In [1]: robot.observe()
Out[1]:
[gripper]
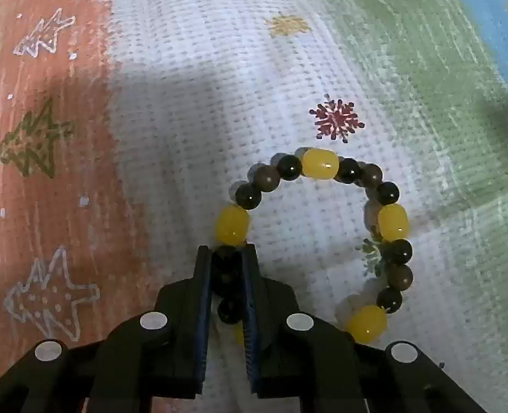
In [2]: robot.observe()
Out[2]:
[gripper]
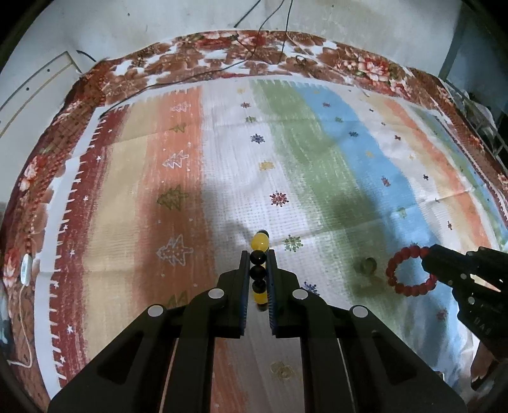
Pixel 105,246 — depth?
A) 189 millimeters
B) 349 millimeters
A
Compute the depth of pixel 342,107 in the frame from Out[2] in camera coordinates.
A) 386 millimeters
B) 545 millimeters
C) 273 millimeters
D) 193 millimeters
A
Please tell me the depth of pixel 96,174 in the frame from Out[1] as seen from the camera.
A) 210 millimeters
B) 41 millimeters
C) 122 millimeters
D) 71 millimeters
C
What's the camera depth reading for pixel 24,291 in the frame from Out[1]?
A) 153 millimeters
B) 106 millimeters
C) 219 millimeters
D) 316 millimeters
B
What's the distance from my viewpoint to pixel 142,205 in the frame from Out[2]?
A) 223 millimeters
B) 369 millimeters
A
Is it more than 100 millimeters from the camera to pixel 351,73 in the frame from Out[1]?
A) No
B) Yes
B
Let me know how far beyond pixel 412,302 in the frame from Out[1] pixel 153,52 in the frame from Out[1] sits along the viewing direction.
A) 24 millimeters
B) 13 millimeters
A
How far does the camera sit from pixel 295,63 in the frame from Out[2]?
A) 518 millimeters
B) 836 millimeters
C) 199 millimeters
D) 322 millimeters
A
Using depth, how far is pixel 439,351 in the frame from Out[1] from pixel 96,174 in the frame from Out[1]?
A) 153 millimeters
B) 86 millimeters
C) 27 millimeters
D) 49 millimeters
A
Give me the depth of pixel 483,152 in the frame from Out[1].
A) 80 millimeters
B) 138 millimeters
B
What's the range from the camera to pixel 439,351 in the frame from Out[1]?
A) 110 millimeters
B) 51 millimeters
A
